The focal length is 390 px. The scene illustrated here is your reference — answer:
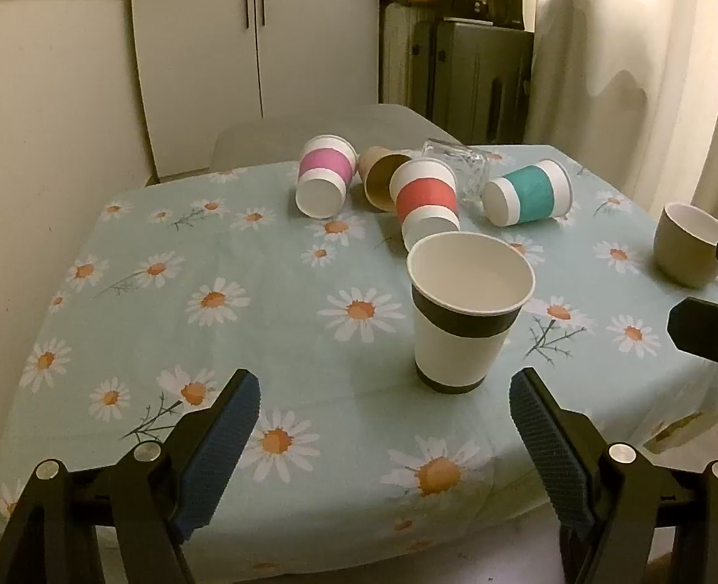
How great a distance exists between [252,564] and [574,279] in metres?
0.380

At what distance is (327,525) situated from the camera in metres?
0.202

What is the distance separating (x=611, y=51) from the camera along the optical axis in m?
0.758

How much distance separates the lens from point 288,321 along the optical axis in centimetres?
31.6

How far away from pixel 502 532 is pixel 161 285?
601 mm

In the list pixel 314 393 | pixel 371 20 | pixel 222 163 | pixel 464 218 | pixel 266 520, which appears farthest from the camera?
pixel 371 20

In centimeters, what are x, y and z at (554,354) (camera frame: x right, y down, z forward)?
(15.3, 5.1, 27.6)

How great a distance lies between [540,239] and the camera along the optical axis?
402 mm

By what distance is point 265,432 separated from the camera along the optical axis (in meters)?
0.238

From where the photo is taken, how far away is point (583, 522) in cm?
6.1

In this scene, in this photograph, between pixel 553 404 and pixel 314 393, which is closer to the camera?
pixel 553 404

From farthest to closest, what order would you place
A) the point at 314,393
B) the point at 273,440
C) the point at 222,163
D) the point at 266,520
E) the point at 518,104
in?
the point at 518,104 > the point at 222,163 > the point at 314,393 > the point at 273,440 > the point at 266,520

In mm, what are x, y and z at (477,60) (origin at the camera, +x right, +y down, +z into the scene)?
(362, -727, 1023)

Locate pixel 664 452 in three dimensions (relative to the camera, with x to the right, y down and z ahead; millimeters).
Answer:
(574, 321, 526)

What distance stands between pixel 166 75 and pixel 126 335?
1.417m

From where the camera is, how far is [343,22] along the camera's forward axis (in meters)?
1.283

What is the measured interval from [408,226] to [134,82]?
1.532 m

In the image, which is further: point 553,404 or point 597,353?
point 597,353

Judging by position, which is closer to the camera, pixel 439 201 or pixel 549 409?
pixel 549 409

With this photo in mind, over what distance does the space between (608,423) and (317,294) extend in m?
0.265

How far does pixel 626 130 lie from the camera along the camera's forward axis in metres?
0.855

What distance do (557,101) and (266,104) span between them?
1111 millimetres

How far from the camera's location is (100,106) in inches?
38.11
